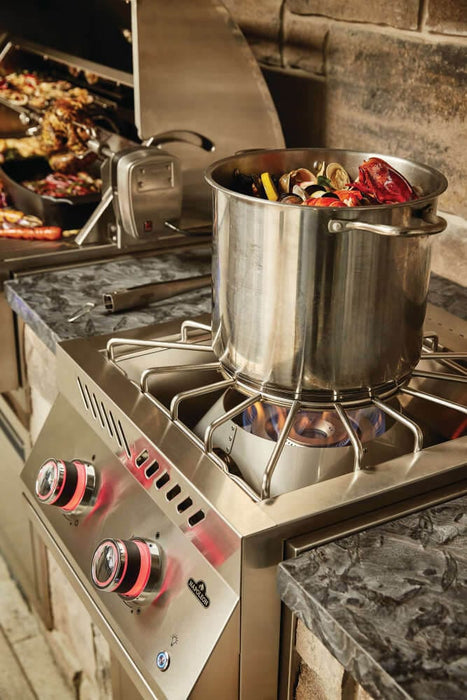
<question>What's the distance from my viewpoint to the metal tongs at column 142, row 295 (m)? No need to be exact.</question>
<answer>2.1 metres</answer>
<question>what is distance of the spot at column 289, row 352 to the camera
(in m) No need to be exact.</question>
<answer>1.5 metres</answer>
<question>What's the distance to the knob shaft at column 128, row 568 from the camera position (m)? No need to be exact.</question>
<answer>1.5 metres</answer>
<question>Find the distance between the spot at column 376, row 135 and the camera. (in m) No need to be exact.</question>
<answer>2.3 metres</answer>
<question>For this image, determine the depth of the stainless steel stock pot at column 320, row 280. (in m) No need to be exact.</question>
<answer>1.5 metres</answer>
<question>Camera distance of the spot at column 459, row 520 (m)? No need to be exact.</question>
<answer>1.5 metres</answer>
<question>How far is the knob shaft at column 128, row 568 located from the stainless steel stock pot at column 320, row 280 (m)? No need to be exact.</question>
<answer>0.4 metres</answer>
